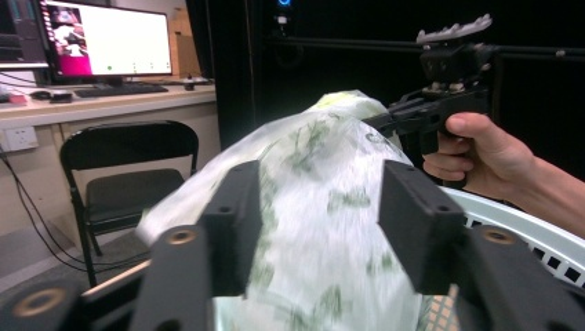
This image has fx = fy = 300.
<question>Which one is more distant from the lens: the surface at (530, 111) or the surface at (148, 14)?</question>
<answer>the surface at (148, 14)</answer>
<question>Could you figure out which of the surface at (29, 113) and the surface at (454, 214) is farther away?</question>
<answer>the surface at (29, 113)</answer>
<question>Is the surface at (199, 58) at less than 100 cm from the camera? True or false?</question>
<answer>false</answer>
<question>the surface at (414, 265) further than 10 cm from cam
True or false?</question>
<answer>false</answer>
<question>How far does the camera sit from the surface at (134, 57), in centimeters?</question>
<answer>170.3 cm</answer>
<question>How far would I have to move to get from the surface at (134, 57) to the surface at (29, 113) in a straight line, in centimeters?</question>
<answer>68.6 cm</answer>
